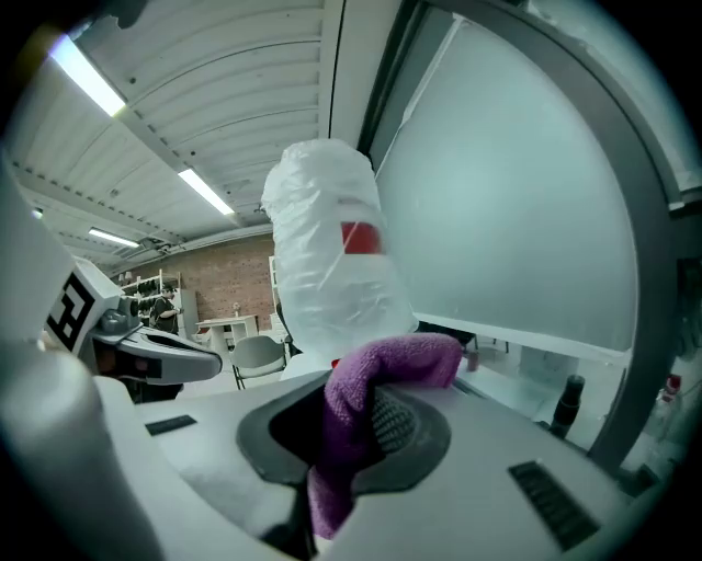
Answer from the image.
> Is it the case that pixel (456,191) is closer to the camera than the purple cloth at (368,378)? True or false?
False.
> How far from pixel (226,289) is pixel (476,240)?
159.6 inches.
> Which one is more distant from the lens: pixel (425,339) or pixel (476,240)?
Pixel (476,240).
> Check which of pixel (364,375) and pixel (229,221) is farther from the camera.
Pixel (229,221).
> Can you tell me which is farther away, pixel (226,289) or pixel (305,340)?
Pixel (226,289).
